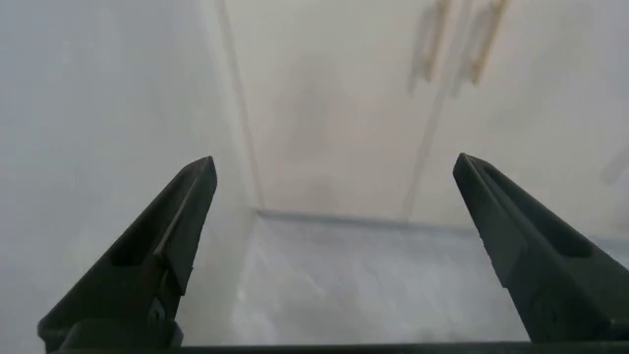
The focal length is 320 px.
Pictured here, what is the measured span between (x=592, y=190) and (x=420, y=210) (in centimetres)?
37.9

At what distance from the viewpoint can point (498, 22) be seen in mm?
482

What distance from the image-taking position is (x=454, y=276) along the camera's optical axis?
2.915 ft

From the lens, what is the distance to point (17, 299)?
285 mm

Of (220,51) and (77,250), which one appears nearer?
(77,250)

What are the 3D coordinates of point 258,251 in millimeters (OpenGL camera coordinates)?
(-160, -208, -945)

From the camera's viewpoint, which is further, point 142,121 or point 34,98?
point 142,121

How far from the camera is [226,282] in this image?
30.34 inches

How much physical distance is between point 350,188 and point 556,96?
1.473 feet

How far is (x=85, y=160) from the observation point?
1.115 feet

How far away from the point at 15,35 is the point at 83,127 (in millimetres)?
95

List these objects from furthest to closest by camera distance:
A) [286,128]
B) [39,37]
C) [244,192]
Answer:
[244,192], [286,128], [39,37]

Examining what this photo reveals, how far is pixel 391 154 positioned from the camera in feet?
2.31

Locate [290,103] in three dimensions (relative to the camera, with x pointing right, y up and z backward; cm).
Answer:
(-4.5, 15.2, -63.5)

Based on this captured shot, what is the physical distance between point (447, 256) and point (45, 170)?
0.93 m

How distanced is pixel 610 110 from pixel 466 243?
1.635 ft

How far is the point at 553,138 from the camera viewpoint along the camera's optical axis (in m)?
0.63

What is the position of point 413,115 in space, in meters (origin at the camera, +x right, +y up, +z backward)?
(0.193, 0.126, -0.621)

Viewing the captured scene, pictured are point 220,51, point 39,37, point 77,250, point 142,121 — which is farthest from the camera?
point 220,51

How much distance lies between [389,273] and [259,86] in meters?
0.61

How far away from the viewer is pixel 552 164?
0.68 meters

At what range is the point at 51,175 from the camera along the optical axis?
1.001 ft

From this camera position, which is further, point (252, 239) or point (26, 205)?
point (252, 239)
